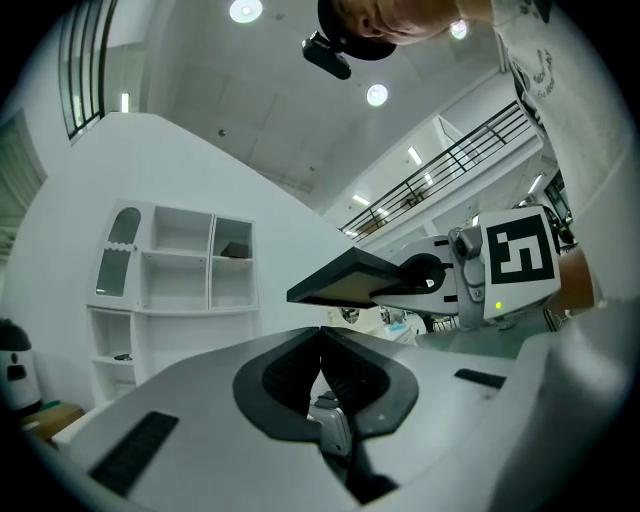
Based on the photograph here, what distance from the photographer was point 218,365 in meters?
0.051

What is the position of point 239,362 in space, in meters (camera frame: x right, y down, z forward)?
(-0.037, 0.050, 0.056)

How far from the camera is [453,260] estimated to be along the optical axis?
0.123 metres

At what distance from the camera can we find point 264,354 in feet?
0.215

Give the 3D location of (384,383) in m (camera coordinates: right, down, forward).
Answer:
(0.028, 0.057, 0.051)

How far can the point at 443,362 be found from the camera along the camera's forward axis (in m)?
0.046

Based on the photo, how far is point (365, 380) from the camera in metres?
0.063

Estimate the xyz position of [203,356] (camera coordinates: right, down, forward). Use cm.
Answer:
(-5.7, 5.0, 5.4)

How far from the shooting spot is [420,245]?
0.525 feet

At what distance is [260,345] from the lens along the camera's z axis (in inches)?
2.88

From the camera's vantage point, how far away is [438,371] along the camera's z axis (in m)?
0.043

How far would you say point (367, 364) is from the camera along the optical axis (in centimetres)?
6.3
